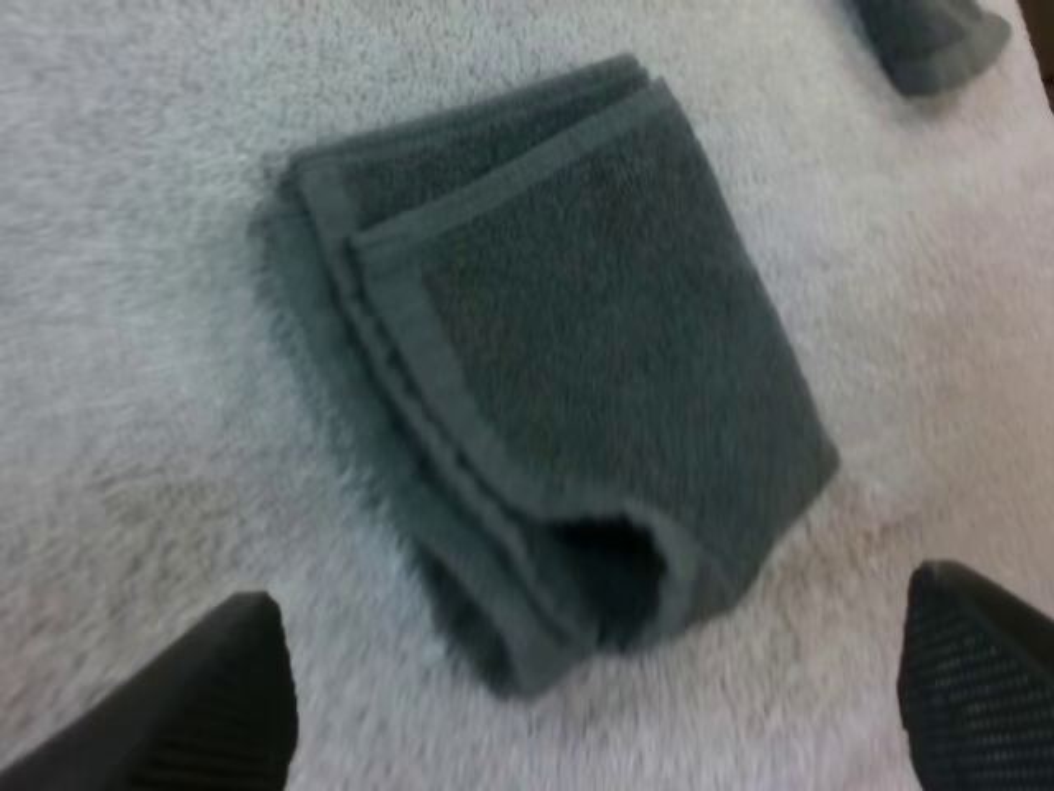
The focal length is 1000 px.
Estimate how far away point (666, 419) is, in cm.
32.2
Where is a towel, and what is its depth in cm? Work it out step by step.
Pixel: (550, 445)
Edges: (455, 113), (679, 632)
Apparent span = sqrt((679 - 455)**2 + (632 - 113)**2) = 565 px
Physical span ~ 17.1 cm
Distance = focal length * physical span / apparent span = 1000 * 17.1 / 565 = 30.3 cm
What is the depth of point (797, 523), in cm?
35.4
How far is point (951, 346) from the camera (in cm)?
44.1
